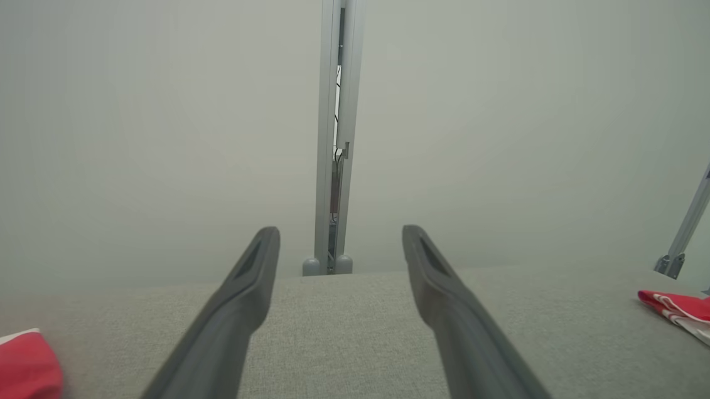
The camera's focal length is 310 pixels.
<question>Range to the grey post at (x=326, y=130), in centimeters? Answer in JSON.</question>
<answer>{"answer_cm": 59.8}</answer>
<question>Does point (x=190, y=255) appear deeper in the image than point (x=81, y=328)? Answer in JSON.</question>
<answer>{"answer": true}</answer>
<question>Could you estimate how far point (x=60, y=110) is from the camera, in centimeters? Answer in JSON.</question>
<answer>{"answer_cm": 49.1}</answer>
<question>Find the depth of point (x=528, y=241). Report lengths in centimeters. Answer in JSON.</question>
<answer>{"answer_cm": 78.5}</answer>
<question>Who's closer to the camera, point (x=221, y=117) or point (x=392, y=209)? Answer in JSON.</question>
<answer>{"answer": "point (x=221, y=117)"}</answer>
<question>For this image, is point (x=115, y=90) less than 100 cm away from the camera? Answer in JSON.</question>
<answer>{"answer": true}</answer>
